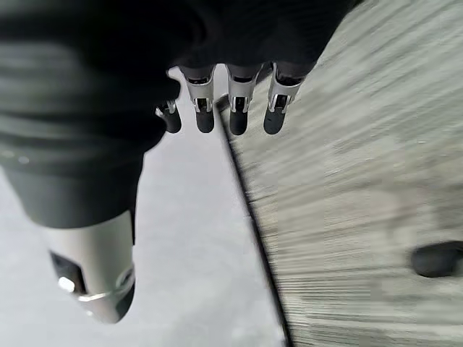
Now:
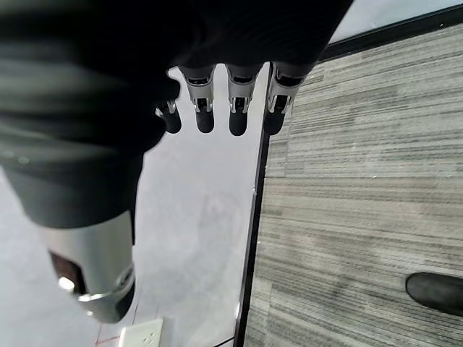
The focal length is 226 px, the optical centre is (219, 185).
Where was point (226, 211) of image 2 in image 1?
[231, 252]
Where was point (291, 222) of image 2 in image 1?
[292, 234]
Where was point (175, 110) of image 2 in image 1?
on the gripper
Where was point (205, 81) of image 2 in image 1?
on the gripper
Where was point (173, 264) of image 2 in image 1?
[201, 324]
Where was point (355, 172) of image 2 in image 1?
[325, 172]
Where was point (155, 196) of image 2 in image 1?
[162, 278]
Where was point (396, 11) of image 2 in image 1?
hidden
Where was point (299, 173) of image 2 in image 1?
[281, 189]
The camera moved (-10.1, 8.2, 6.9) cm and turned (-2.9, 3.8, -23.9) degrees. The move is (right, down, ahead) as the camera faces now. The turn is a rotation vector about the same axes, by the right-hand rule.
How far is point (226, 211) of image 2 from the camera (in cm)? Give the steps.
In image 1: (231, 252)
Lens distortion: small
With the camera's turn undone = (231, 252) rotated by (2.9, -3.8, 23.9) degrees = (191, 236)
Parallax in x = 191 - 226 = -35 px
Pixels from centre = 191 - 219 = -28 px
Depth = (focal length * move right - pixels from centre * move ahead) / parallax = (226 * (-10.1) - (-28) * 6.9) / (-35) = (-2282.6 - (-193.2)) / (-35) = -2089.4 / (-35) = 59.7 cm
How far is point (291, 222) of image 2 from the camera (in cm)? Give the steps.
In image 1: (292, 234)
Lens distortion: small
With the camera's turn undone = (292, 234) rotated by (2.9, -3.8, 23.9) degrees = (253, 243)
Parallax in x = 253 - 291 = -38 px
Pixels from centre = 253 - 219 = 34 px
Depth = (focal length * move right - pixels from centre * move ahead) / parallax = (226 * (-10.1) - 34 * 6.9) / (-38) = (-2282.6 - 234.6) / (-38) = -2517.2 / (-38) = 66.2 cm
